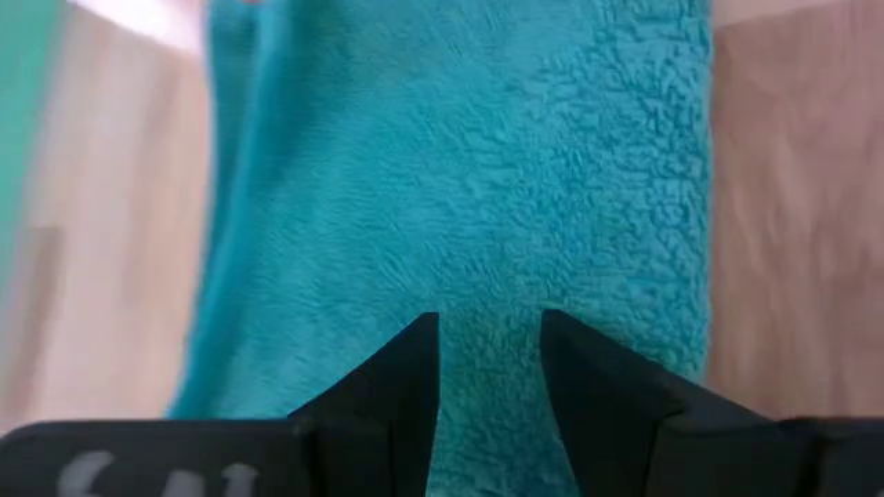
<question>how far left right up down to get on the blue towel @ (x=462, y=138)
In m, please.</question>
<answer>0.01 m left / 0.04 m up</answer>
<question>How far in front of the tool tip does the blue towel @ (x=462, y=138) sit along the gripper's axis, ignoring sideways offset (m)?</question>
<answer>0.04 m</answer>
